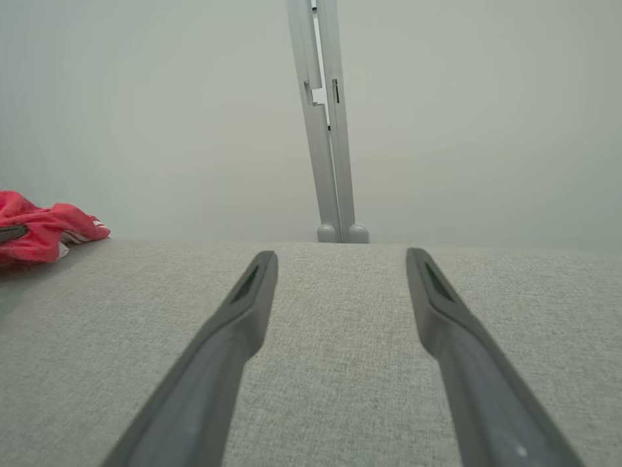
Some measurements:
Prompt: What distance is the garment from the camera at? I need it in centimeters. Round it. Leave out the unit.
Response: 35

